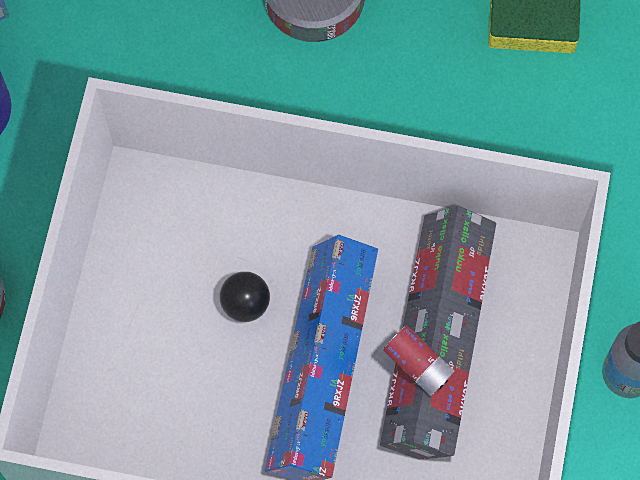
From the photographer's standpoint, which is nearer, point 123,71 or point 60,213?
point 60,213

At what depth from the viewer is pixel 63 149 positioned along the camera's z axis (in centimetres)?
154.6

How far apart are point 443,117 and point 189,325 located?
0.890 ft

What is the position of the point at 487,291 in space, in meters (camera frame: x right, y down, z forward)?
(0.133, 0.041, 1.501)

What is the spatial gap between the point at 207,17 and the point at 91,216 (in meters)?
0.204

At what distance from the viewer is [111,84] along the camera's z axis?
1.434 metres

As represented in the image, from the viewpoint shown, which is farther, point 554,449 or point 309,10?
point 309,10

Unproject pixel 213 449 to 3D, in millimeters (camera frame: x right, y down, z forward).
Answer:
(-82, 162, 1461)

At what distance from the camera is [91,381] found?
4.853 feet

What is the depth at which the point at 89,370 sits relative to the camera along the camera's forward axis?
148.2cm

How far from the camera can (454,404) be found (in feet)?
4.689

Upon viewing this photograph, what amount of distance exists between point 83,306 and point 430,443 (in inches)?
11.85

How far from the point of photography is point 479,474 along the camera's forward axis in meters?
1.453

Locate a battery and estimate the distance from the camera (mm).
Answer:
(418, 360), 1396 mm

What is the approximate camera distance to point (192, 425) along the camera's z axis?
1.467 metres

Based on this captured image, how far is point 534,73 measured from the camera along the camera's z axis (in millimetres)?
1565

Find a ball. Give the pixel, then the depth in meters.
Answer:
(244, 296), 1.460 meters

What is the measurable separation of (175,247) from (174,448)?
164 millimetres
